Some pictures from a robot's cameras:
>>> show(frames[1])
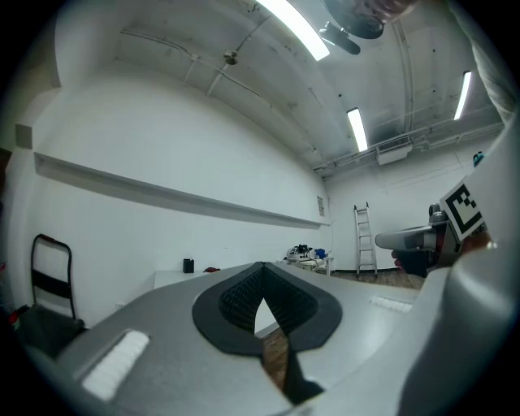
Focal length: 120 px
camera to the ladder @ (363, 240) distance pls Depth: 6.64 meters.
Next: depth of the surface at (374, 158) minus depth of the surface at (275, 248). The surface at (374, 158) is 2.30 meters farther back.
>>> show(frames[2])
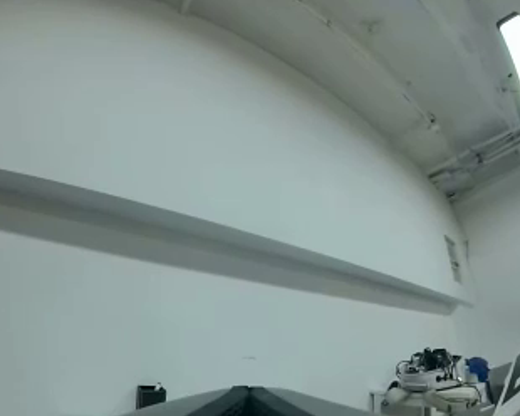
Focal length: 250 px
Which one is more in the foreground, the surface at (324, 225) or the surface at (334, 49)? The surface at (324, 225) is the nearer one.
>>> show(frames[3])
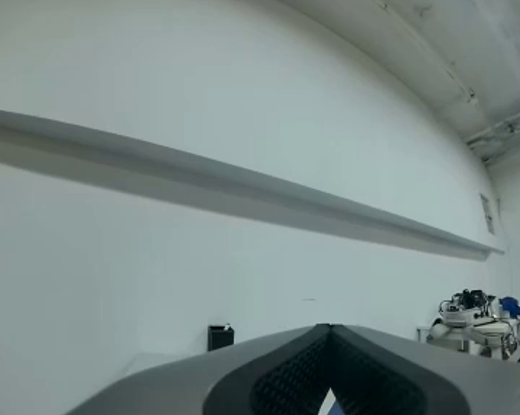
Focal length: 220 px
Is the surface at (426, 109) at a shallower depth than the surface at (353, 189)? no
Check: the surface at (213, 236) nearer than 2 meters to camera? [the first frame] no
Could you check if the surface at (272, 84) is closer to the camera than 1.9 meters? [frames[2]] no
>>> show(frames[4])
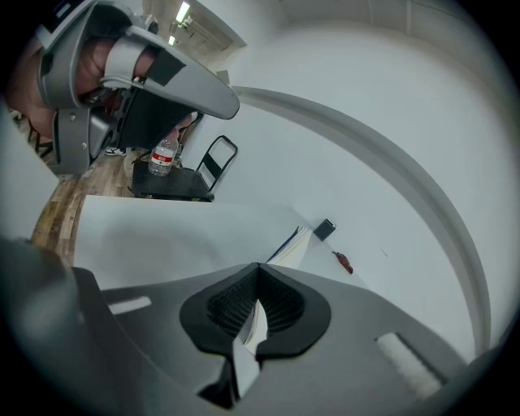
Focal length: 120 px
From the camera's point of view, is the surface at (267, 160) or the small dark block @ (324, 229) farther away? The more distant is the surface at (267, 160).
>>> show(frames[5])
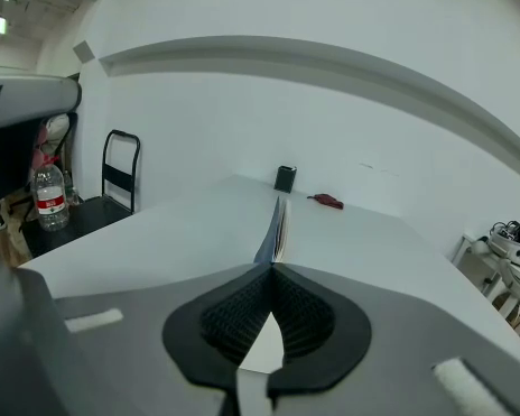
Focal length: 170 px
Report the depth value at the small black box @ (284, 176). That's 1.10 meters.
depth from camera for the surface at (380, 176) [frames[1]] It's 6.34 meters away.
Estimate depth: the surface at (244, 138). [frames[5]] 1.26 meters or so.
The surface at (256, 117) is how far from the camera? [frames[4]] It's about 1.71 meters away.
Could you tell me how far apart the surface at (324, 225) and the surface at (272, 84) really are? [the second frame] Approximately 2.26 meters.
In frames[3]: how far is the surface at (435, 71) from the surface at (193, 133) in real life They're about 5.23 meters apart.
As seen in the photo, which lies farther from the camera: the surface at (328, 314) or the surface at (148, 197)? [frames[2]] The more distant is the surface at (328, 314).
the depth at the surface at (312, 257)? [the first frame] 3.94 meters, roughly.
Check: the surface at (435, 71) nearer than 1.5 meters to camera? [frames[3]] no
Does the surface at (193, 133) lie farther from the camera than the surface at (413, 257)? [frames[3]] no
